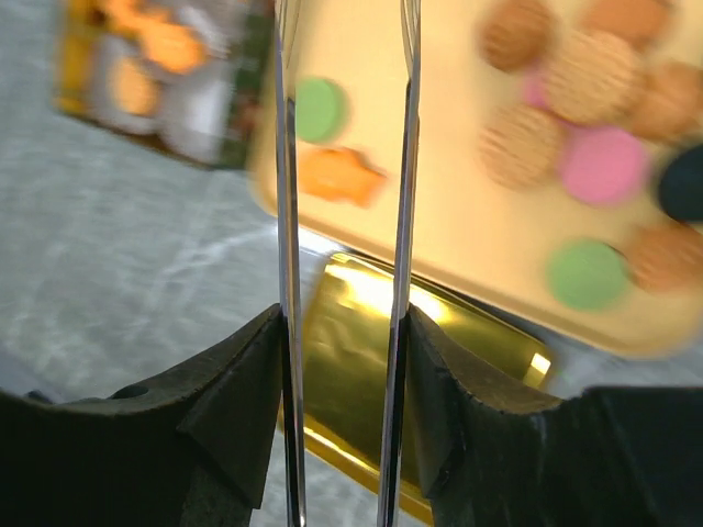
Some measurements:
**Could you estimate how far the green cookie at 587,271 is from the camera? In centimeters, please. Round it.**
26

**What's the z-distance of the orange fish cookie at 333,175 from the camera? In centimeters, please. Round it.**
30

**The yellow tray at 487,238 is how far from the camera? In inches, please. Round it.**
11

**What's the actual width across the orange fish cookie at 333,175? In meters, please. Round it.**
0.04

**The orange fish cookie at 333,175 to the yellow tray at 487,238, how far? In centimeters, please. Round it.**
11

